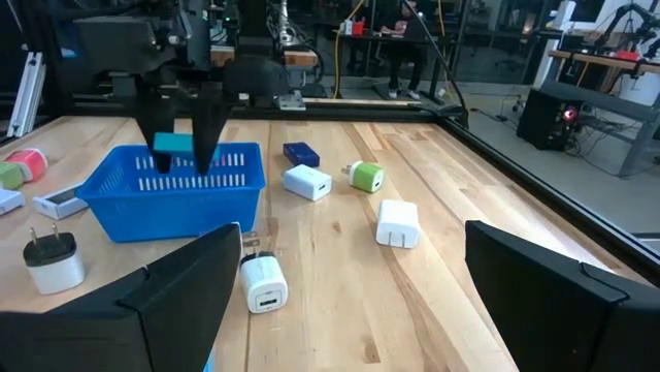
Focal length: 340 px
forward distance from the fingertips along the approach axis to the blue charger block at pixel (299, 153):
37.1 cm.
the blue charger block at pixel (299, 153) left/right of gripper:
Left.
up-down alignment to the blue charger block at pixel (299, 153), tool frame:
Down 7.5 cm.
